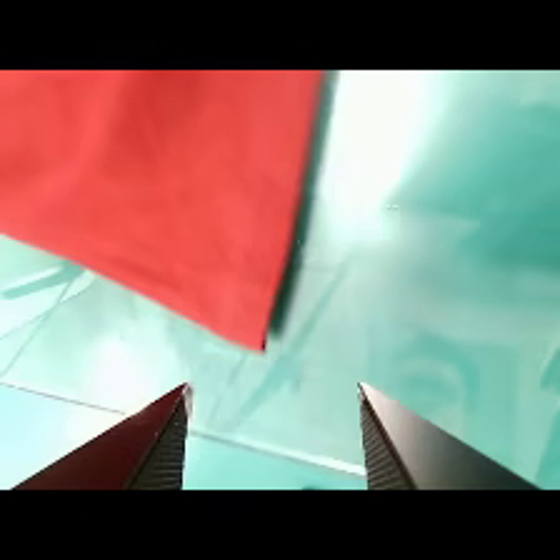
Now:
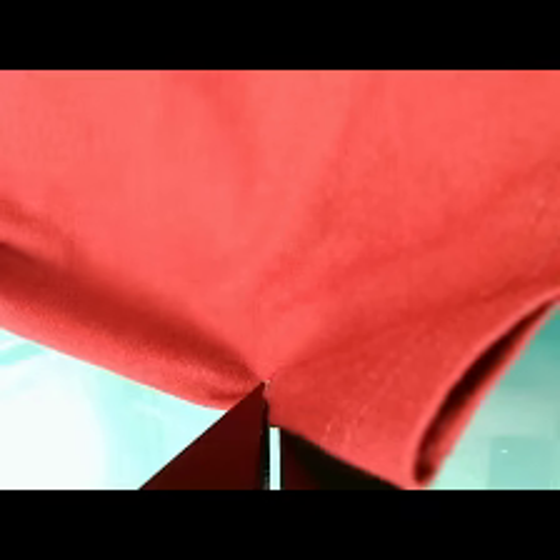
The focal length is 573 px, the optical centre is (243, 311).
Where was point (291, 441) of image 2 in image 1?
on the gripper
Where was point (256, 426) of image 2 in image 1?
on the gripper
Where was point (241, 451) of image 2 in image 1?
on the gripper
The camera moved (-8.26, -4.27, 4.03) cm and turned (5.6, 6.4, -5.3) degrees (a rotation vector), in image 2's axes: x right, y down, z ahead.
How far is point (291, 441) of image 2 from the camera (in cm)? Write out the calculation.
Match in image 1: it moves with the camera, so can't triangulate
Estimated depth ≈ 12.6 cm
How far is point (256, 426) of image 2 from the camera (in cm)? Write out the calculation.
Match in image 1: it moves with the camera, so can't triangulate
Estimated depth ≈ 13.4 cm
